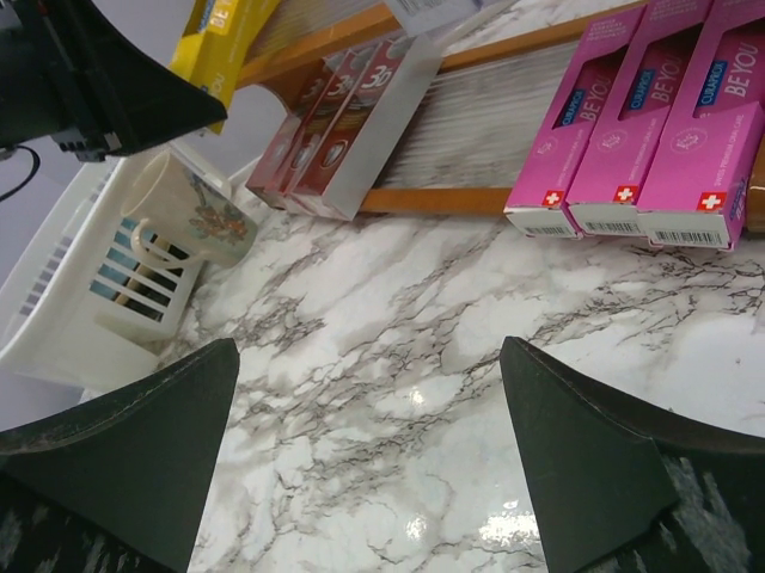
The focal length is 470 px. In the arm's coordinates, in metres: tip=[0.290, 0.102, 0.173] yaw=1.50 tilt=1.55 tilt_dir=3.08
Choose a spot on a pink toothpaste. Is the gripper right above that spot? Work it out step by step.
Pink toothpaste: at (734, 84)
Where the gripper would land: (561, 472)
Error right in the picture ~ 0.149 m
Error up in the picture ~ 0.144 m
Picture right, in the arm's axes = (cos(yaw), sin(yaw)) = (cos(1.50), sin(1.50)) = (0.071, 0.997)
Picture up, in the arm's axes = (-sin(yaw), cos(yaw)) = (-0.997, 0.071)
Move = error right * picture right + error up * picture up = 0.149 * (0.071, 0.997) + 0.144 * (-0.997, 0.071) = (-0.133, 0.159) m
New position = tip + move = (0.290, 0.102) + (-0.133, 0.159) = (0.157, 0.261) m
Distance to move = sqrt((-0.133)**2 + 0.159**2) = 0.207 m
Lined up (within 0.02 m)? 0.207 >= 0.02, so no
